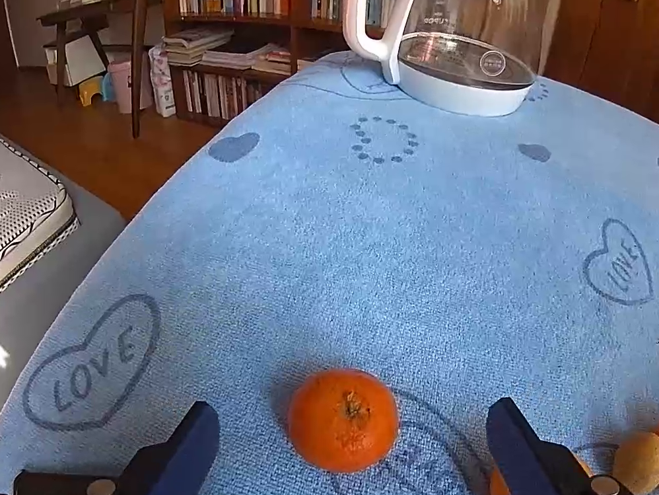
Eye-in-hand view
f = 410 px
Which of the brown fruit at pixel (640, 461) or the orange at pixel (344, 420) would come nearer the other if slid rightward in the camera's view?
the orange
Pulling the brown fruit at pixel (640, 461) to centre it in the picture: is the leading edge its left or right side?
left
